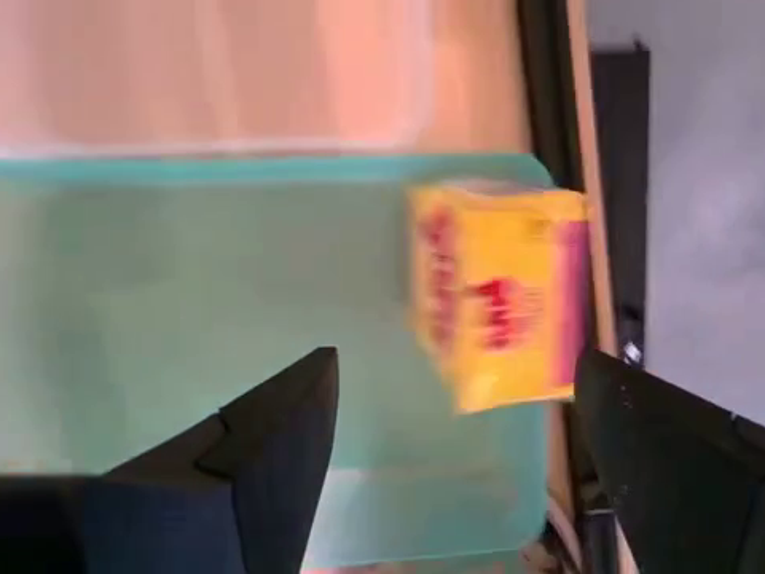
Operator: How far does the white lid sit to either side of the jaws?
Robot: 182 mm to the left
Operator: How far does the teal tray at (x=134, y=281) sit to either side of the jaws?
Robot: 156 mm to the left
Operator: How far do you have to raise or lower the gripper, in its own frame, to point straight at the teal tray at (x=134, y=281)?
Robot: 37 mm down
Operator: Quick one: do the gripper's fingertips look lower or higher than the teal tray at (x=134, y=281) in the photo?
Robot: Lower
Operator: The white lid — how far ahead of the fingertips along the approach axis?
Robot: 171 mm
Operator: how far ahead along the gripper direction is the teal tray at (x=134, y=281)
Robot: 156 mm
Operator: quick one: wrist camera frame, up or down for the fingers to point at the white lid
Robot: Up
